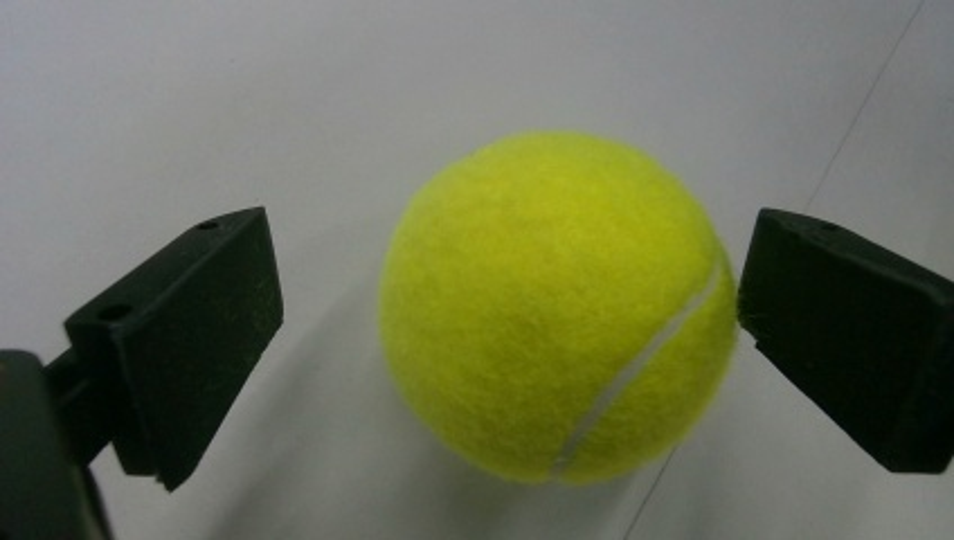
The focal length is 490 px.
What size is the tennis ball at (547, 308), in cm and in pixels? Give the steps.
Real size: about 5.2 cm
Edges: (379, 308), (734, 308)
Size in pixels = 734 - 379 = 355 px
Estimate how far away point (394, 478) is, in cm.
11.0
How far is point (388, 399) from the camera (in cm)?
11.7
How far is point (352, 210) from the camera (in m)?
0.134
